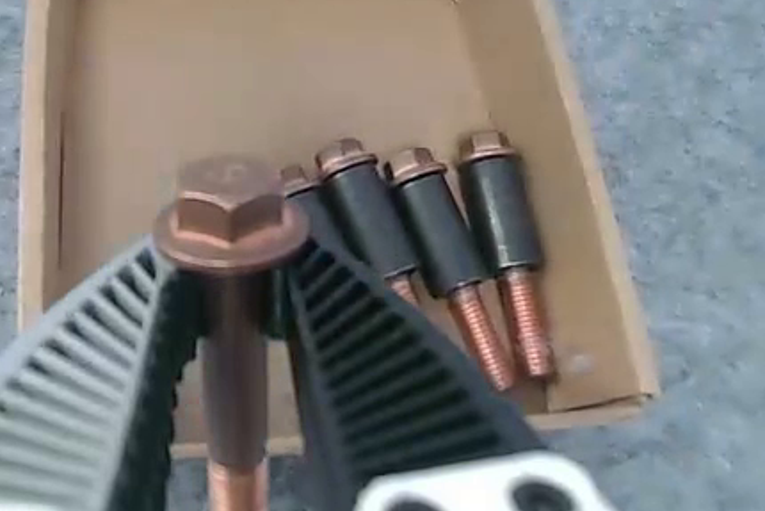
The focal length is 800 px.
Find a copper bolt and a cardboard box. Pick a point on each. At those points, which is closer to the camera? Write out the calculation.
Copper bolt: pixel (518, 282), depth ≈ 22.8 cm
Cardboard box: pixel (198, 24), depth ≈ 25.9 cm
Compare the depths: 22.8 < 25.9
Closer to the camera: copper bolt
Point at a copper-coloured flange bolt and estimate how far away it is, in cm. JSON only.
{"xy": [230, 227], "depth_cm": 10.5}
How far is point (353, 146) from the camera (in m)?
0.229
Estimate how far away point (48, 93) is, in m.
0.203
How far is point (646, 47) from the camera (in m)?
0.296
